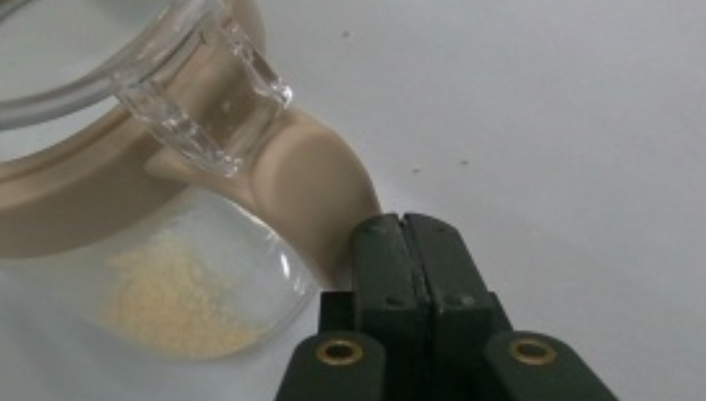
How much distance separates the camera from the point at (61, 76) (mm)?
244 mm

What's the camera depth reading for the beige collar seen at (50, 201) (mm)?
90 mm

Depth of the point at (186, 381) from the viewer (mm)?
164 mm

Depth to the point at (480, 253), please. Give it in mm.
165 mm

Please tell me the depth of the point at (147, 160) as seen from the camera. Give it in mm.
91 mm

What's the depth of the point at (69, 298) in this frame (mm)?
187 mm

Compute the norm of the vector from the beige collar seen at (50, 201) to the point at (61, 76). Give it in mm.
180 mm

